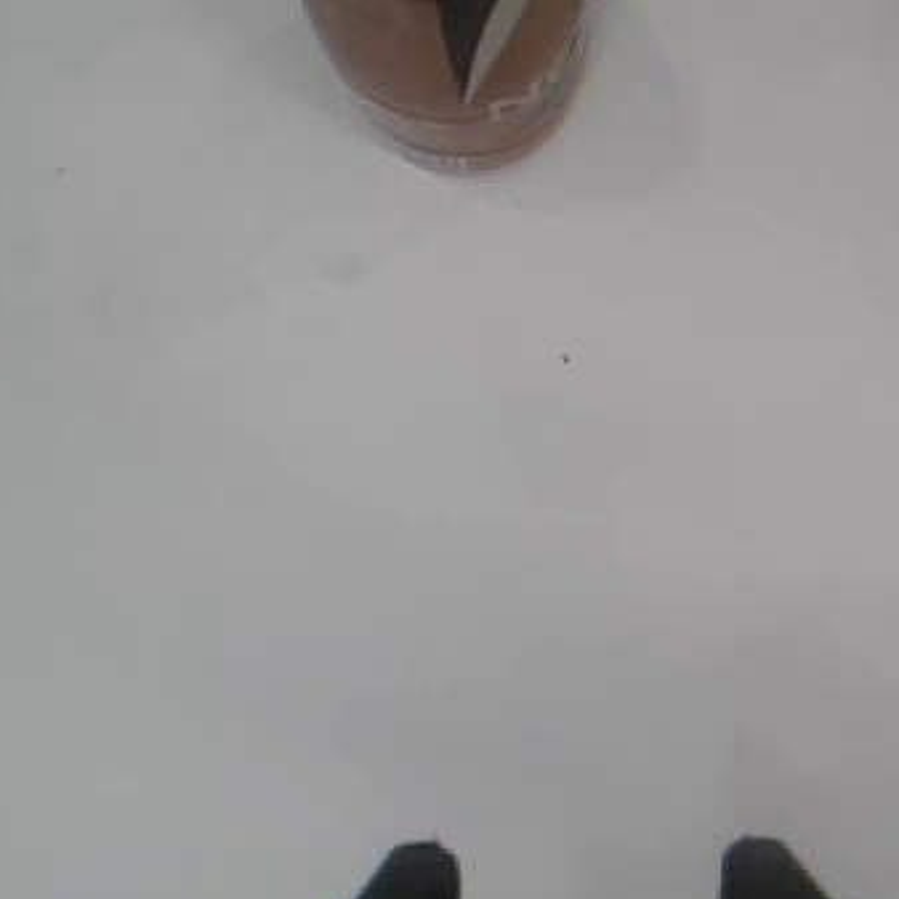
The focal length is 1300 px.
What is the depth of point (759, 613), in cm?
35.0
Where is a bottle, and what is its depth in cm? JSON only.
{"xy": [466, 78], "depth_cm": 25.2}
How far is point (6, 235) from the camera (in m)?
0.337
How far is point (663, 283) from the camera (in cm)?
33.9
